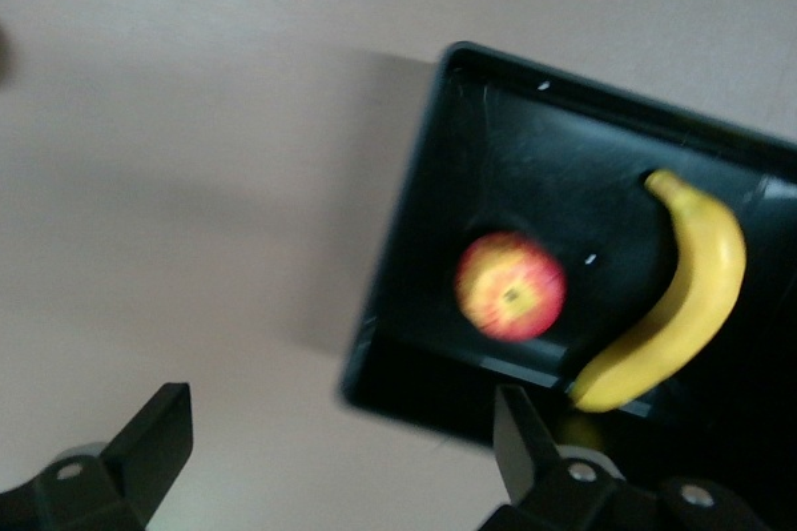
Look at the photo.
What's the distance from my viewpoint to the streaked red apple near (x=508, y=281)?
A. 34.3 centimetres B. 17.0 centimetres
A. 34.3 centimetres
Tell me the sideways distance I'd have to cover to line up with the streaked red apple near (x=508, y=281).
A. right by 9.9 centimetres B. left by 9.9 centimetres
A. right by 9.9 centimetres
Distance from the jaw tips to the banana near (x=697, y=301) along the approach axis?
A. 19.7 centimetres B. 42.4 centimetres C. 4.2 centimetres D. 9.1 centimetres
A. 19.7 centimetres
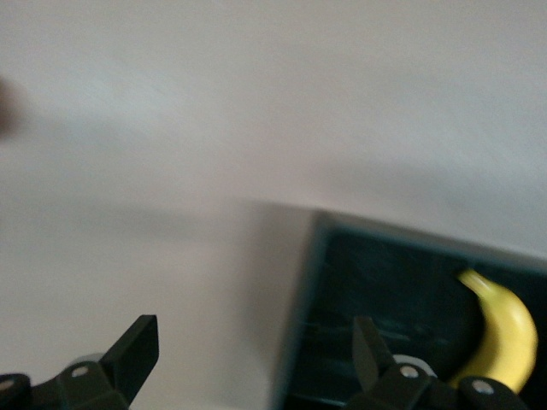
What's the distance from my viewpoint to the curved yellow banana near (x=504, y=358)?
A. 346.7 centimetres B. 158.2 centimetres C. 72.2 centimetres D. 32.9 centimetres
D. 32.9 centimetres
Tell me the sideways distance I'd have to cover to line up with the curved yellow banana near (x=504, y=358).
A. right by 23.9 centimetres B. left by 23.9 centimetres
A. right by 23.9 centimetres
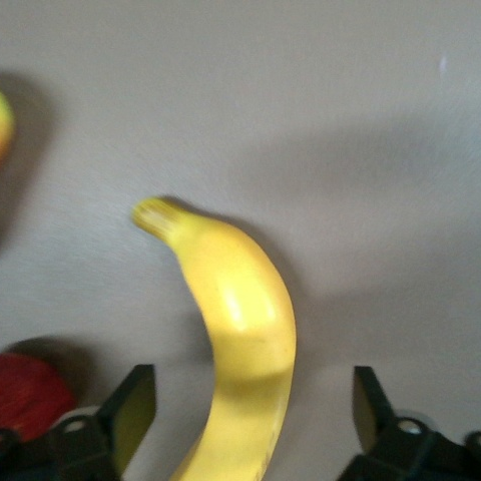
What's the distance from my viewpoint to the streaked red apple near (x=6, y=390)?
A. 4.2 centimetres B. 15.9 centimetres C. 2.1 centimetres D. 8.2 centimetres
B. 15.9 centimetres
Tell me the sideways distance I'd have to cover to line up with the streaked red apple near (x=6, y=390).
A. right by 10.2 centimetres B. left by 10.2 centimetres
B. left by 10.2 centimetres
